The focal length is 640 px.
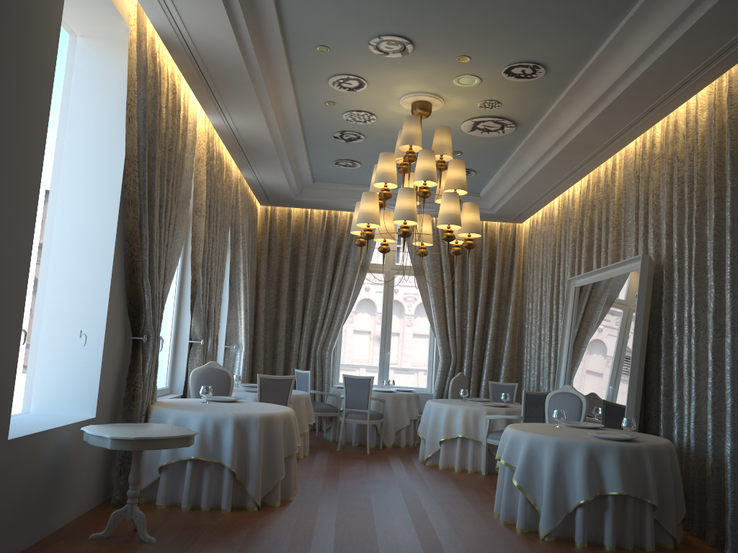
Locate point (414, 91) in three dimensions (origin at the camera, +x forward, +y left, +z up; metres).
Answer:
(7.01, -0.49, 2.04)

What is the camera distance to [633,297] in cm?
681

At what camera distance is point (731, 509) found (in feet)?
17.2

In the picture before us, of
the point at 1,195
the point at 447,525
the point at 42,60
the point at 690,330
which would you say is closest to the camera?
the point at 1,195

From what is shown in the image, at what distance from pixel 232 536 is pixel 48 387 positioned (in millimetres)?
1986

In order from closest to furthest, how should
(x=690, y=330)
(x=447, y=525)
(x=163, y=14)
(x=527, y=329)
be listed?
(x=163, y=14) → (x=447, y=525) → (x=690, y=330) → (x=527, y=329)

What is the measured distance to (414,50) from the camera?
19.9 ft

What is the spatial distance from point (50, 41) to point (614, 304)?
6.06 m

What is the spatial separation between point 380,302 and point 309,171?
8.93 meters

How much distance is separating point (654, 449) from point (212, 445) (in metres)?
3.76

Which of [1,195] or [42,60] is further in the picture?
[42,60]

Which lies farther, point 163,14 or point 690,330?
point 690,330

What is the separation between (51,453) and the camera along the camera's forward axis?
4.52 meters

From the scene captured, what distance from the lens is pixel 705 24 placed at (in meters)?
4.83

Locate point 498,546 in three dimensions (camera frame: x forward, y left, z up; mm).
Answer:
(4990, -1010, -2113)

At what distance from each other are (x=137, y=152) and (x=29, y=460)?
2615mm

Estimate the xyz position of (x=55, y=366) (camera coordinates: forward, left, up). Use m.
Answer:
(5.32, 2.61, -0.75)

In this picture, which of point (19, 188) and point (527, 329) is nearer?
point (19, 188)

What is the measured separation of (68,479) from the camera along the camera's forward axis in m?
4.83

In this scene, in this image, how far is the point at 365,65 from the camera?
647 cm

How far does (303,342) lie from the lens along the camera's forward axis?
11612 mm

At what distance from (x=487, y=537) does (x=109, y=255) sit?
3.94 metres

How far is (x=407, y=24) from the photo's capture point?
5.62 m
